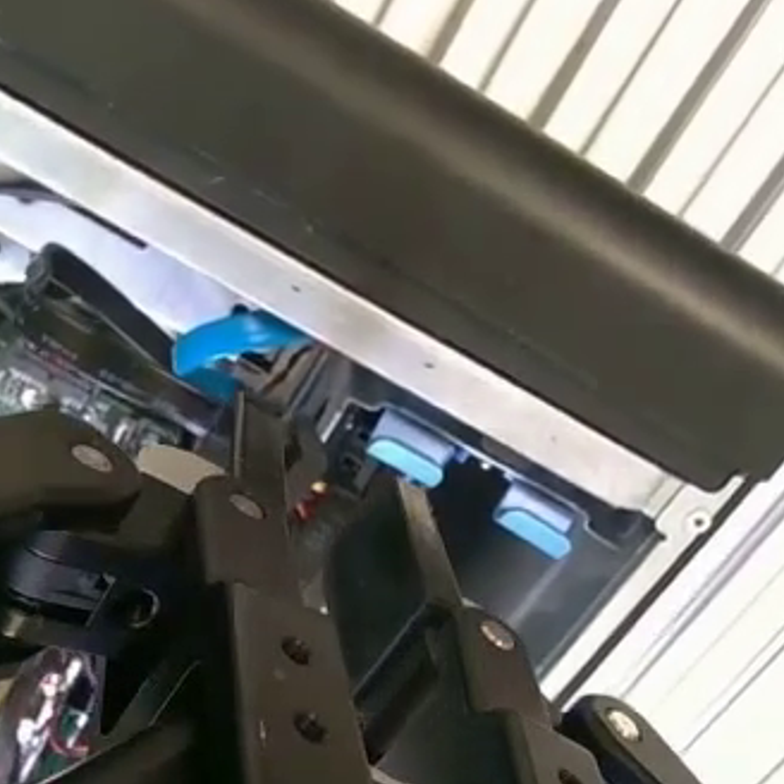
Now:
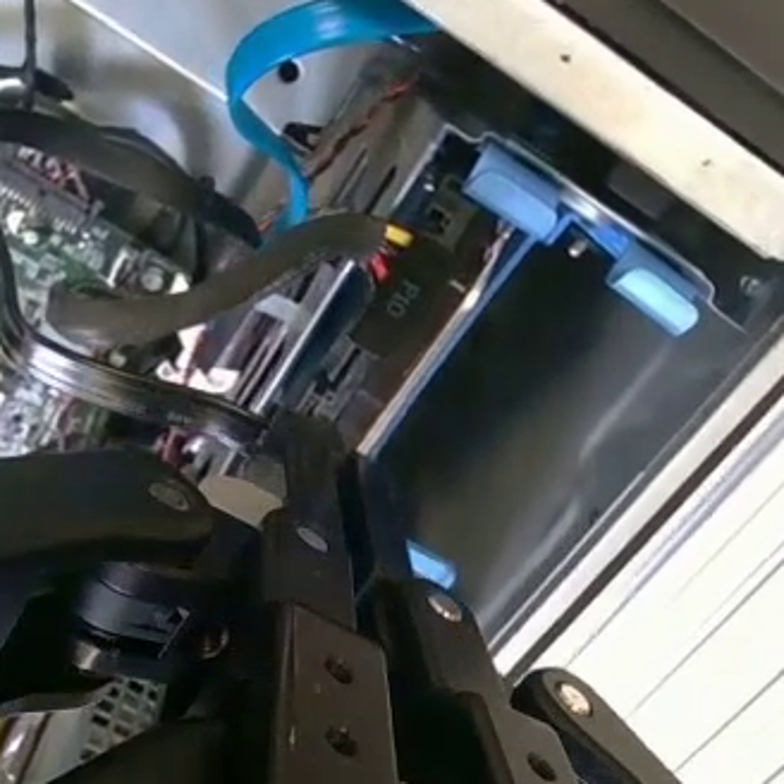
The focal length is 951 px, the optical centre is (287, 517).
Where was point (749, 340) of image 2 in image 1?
[621, 558]
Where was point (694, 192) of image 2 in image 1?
[547, 459]
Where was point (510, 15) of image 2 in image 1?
[379, 335]
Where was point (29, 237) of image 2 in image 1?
hidden
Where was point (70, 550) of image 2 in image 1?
on the gripper
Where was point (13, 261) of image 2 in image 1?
hidden
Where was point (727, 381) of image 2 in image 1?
[603, 595]
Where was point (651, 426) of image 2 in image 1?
[553, 620]
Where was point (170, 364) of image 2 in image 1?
hidden
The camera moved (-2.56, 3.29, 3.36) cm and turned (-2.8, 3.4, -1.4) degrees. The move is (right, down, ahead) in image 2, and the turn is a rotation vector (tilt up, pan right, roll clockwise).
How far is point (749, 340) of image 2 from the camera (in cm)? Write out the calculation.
In image 1: (621, 558)
Lens distortion: small
Corrected for the turn = (621, 558) rotated by (2.8, -3.4, 1.4) degrees = (558, 518)
Parallax in x = 558 − 749 = -191 px
Pixels from centre = 558 − 287 = 271 px
Depth = (focal length × move right − pixels from centre × move ahead) / parallax = (951 × (-2.56) − 271 × 3.36) / (-191) = (-2434.56 − 910.56) / (-191) = -3345.12 / (-191) = 17.5 cm
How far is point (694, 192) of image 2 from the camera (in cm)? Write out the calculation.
In image 1: (547, 459)
Lens distortion: small
Corrected for the turn = (547, 459) rotated by (2.8, -3.4, 1.4) degrees = (490, 419)
Parallax in y = 419 − 192 = 227 px
Pixels from centre = 419 − 517 = -98 px
Depth = (focal length × move down − pixels from centre × move ahead) / parallax = (951 × 3.29 − (-98) × 3.36) / 227 = (3128.79 − (-329.28)) / 227 = 3458.07 / 227 = 15.2 cm
